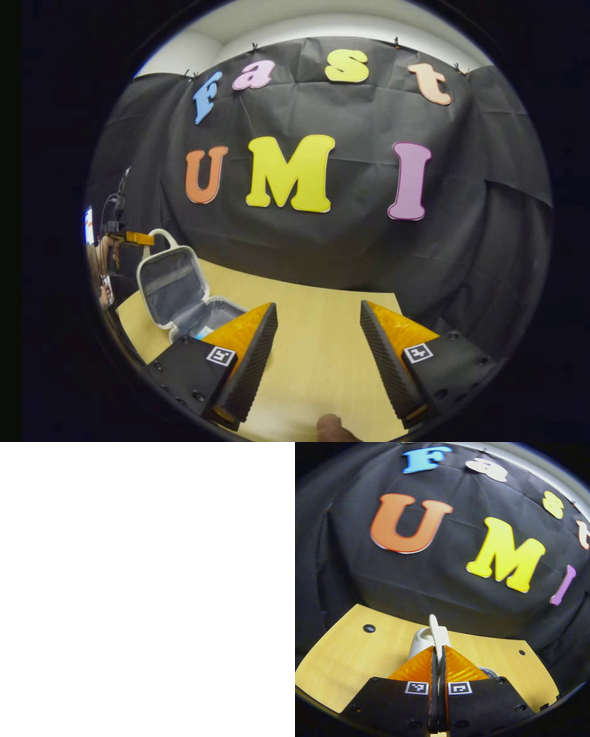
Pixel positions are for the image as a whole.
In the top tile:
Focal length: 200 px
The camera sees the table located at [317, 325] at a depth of 22 in.
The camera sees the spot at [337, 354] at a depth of 17 in.
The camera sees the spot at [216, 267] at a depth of 37 in.
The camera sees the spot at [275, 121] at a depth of 28 in.
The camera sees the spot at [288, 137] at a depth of 28 in.
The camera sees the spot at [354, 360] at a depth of 16 in.
